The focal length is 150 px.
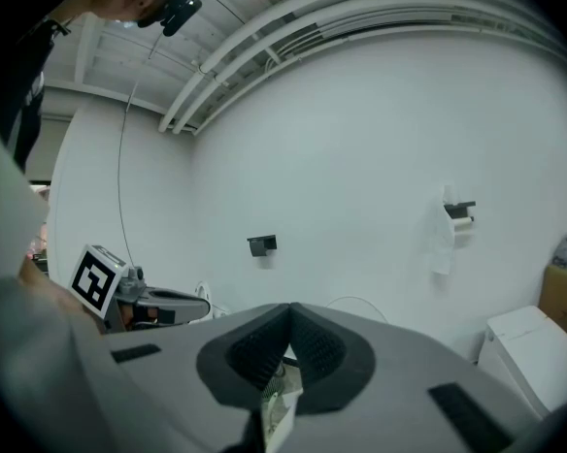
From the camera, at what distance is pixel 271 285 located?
3.427 feet

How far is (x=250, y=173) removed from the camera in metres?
1.139

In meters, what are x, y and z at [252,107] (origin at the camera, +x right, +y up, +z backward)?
(-0.290, 1.118, -1.145)

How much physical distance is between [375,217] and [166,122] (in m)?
2.289

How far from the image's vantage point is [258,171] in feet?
3.575

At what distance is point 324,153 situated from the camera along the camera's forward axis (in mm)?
821

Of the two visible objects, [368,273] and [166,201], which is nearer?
[368,273]

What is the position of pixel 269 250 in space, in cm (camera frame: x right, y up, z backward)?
(-10.2, -17.6, -104.7)

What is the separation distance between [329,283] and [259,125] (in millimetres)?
1315

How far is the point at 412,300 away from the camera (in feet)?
1.865

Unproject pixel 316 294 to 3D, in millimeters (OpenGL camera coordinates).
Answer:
(205, -430, -860)

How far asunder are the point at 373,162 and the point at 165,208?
197.1cm

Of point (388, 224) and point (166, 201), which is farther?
point (166, 201)

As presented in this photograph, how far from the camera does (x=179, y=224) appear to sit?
152.1 cm

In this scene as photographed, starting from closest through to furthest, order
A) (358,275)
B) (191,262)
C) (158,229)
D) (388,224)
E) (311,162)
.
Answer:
(388,224) < (358,275) < (311,162) < (158,229) < (191,262)

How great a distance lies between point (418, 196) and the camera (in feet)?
1.848

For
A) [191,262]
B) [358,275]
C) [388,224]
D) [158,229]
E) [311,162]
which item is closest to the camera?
[388,224]

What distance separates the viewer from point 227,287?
1.328m

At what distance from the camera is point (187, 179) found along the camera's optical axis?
167.5 cm

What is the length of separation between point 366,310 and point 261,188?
0.984m

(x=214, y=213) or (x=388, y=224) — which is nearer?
(x=388, y=224)

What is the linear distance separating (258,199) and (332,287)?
798 mm

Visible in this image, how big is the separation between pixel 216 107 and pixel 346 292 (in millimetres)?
2521
